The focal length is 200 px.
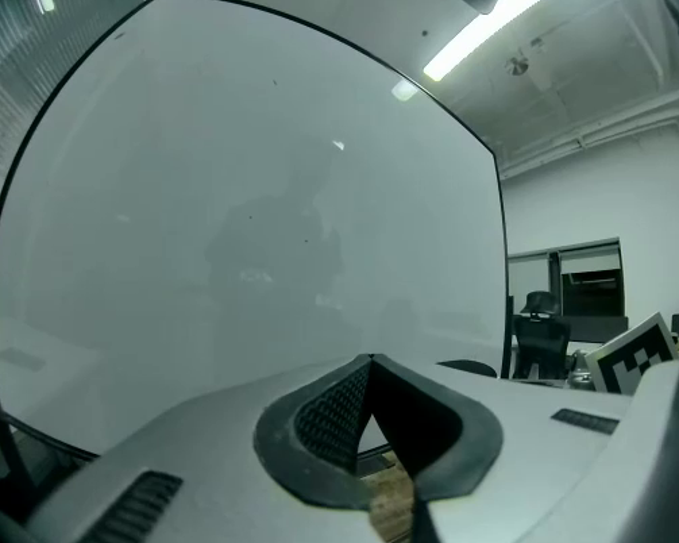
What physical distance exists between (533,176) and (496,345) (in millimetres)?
2691

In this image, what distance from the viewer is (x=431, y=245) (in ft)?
1.193

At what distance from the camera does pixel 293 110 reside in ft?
0.877

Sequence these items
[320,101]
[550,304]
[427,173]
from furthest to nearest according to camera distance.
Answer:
[550,304] → [427,173] → [320,101]

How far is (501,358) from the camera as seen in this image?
453 millimetres

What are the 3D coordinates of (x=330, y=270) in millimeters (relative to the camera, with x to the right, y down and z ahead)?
(-13, -1, 279)

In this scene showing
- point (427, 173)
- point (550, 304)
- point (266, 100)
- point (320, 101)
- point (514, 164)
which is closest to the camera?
point (266, 100)

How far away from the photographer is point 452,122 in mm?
454

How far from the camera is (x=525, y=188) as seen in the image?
1.768m

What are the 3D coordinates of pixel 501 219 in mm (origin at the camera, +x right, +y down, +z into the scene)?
(517, -164, 515)

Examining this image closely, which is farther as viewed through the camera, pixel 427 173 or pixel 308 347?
pixel 427 173

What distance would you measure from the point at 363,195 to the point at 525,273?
2.513m

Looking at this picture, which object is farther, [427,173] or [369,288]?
[427,173]

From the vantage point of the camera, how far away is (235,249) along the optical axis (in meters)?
0.233

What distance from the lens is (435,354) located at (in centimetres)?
34.7

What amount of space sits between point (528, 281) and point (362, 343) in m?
2.502

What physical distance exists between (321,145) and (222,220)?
18.4 centimetres

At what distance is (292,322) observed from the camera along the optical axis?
25.4 cm

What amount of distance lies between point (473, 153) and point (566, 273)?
214.2 cm

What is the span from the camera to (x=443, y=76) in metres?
1.020

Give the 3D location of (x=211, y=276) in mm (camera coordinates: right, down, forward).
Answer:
(-146, 7, 221)

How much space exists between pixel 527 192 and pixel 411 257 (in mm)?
2751

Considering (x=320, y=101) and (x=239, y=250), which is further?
(x=320, y=101)
